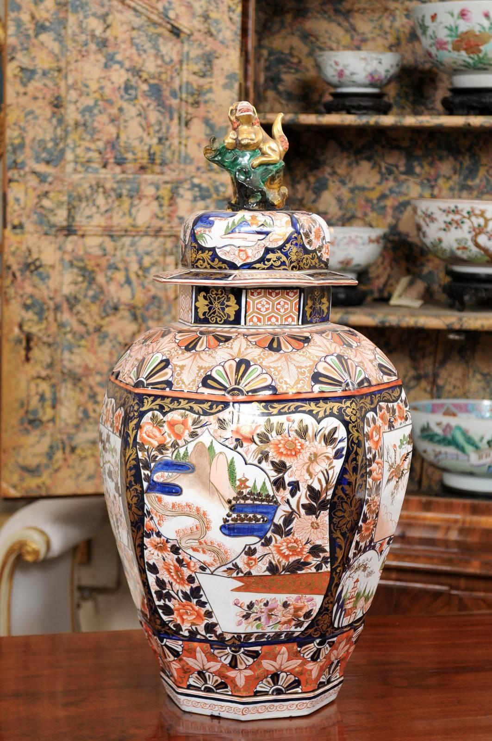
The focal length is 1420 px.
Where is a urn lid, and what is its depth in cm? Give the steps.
Position in the image: (253, 219)
Opposite edges: (240, 101), (261, 285)
Apparent span = sqrt((261 - 240)**2 + (285 - 101)**2) = 185 px
Actual span ~ 19.1 cm
Depth = focal length * actual span / apparent span = 1420 * 19.1 / 185 = 146.6 cm
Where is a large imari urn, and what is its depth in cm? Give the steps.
Position in the image: (252, 457)
Opposite edges: (252, 110), (252, 715)
Apparent span = 715 - 110 = 605 px
Actual span ~ 61.0 cm
Depth = focal length * actual span / apparent span = 1420 * 61.0 / 605 = 143.2 cm
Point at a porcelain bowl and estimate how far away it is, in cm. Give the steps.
Position in the image: (358, 70)
Opposite edges: (319, 68), (399, 70)
Apparent span = sqrt((399 - 319)**2 + (70 - 68)**2) = 80 px
Actual span ~ 12.8 cm
Depth = focal length * actual span / apparent span = 1420 * 12.8 / 80 = 227.2 cm
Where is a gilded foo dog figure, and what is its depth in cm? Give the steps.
Position in the image: (252, 159)
Opposite edges: (239, 102), (264, 208)
Apparent span = sqrt((264 - 239)**2 + (208 - 102)**2) = 109 px
Actual span ~ 11.6 cm
Depth = focal length * actual span / apparent span = 1420 * 11.6 / 109 = 151.1 cm
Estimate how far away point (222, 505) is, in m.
1.386
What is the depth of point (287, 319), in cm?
147.2
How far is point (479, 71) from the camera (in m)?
2.239
